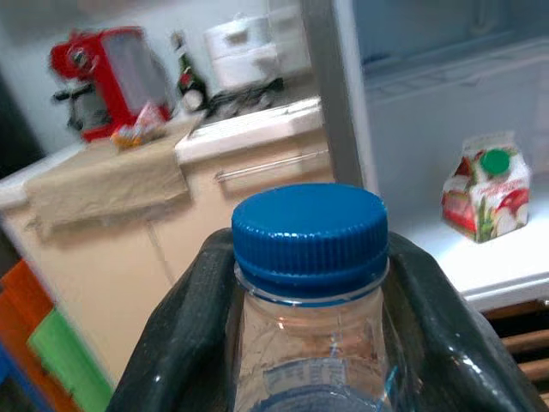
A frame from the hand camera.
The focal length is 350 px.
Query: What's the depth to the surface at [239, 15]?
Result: approx. 101.5 cm
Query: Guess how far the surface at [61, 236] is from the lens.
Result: approx. 75.7 cm
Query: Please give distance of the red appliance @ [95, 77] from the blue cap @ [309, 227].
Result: approx. 103.3 cm
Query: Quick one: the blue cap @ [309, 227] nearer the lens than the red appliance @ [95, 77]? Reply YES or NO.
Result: YES
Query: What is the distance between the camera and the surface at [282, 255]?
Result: approx. 6.1 cm
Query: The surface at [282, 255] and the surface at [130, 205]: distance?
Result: approx. 72.0 cm
